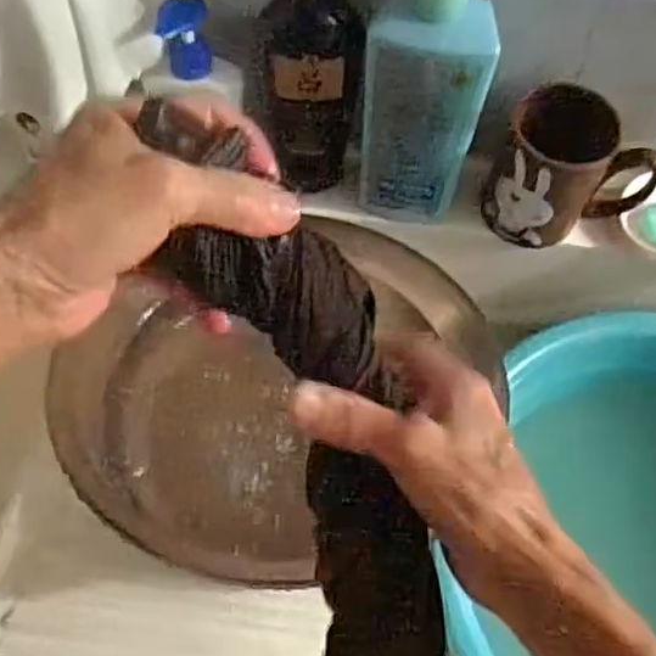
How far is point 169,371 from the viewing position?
22.28 inches

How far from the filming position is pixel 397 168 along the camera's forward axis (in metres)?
0.574

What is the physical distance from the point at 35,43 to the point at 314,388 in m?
0.321

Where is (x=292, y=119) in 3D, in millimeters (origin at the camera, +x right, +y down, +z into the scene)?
(-27, -158, 553)

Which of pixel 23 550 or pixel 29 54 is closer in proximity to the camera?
pixel 29 54

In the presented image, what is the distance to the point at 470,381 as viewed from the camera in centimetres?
31.2

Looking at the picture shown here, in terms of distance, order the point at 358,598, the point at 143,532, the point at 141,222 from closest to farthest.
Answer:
the point at 141,222 → the point at 358,598 → the point at 143,532

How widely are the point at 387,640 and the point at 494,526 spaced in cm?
7.5

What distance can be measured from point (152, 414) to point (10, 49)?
10.53 inches

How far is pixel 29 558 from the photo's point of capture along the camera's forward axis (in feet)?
1.714

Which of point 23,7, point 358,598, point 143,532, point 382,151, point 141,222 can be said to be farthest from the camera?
point 382,151

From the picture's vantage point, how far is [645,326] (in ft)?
2.107

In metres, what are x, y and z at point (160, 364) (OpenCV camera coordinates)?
(-0.129, 0.028, 0.567)

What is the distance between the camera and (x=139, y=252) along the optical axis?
25.1 cm

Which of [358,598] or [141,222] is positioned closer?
[141,222]

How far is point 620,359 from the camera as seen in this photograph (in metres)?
0.657

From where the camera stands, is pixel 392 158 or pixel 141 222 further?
pixel 392 158

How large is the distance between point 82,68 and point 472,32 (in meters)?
0.257

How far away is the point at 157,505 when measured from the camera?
1.704 ft

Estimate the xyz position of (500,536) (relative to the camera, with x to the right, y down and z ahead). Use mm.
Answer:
(62, 75, 270)

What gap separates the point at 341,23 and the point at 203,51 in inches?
4.00

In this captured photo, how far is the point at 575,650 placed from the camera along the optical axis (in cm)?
26.0
